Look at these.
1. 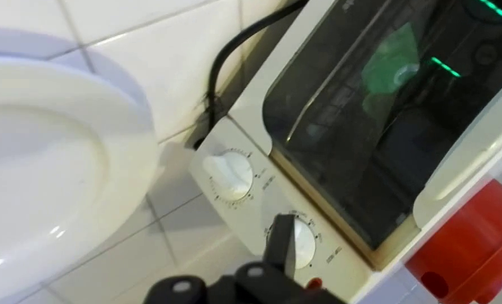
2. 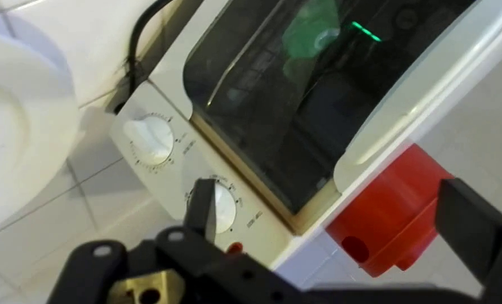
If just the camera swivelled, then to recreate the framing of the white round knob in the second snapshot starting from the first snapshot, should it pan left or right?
right
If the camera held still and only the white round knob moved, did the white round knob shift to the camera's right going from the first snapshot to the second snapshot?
no
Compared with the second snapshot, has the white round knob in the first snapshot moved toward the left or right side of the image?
right
